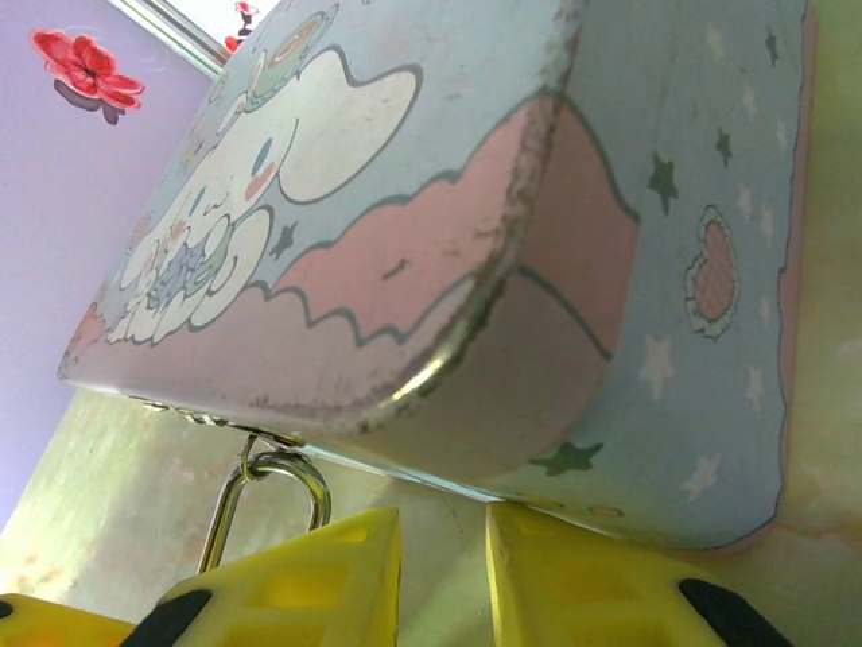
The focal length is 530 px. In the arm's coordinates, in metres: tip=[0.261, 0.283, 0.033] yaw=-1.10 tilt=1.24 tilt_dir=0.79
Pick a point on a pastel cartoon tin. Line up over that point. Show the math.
Pastel cartoon tin: at (404, 243)
Going straight down, the gripper lands at: (444, 530)
Gap right in the picture: about 0.040 m (measured parallel to the ground, though from here the point appears left of the landing spot)
Gap up in the picture: about 0.006 m
Picture right, in the arm's axes = (cos(yaw), sin(yaw)) = (cos(-1.10), sin(-1.10)) = (0.454, -0.891)
Picture up, in the arm's axes = (-sin(yaw), cos(yaw)) = (0.891, 0.454)
Move = gap right * picture right + gap up * picture up = 0.040 * (0.454, -0.891) + 0.006 * (0.891, 0.454) = (0.024, -0.033) m
Target = tip + move = (0.261, 0.283) + (0.024, -0.033) = (0.285, 0.250) m
Length of the move = sqrt(0.024^2 + (-0.033)^2) = 0.041 m
Lined up already (within 0.02 m)? 0.041 >= 0.02, so no
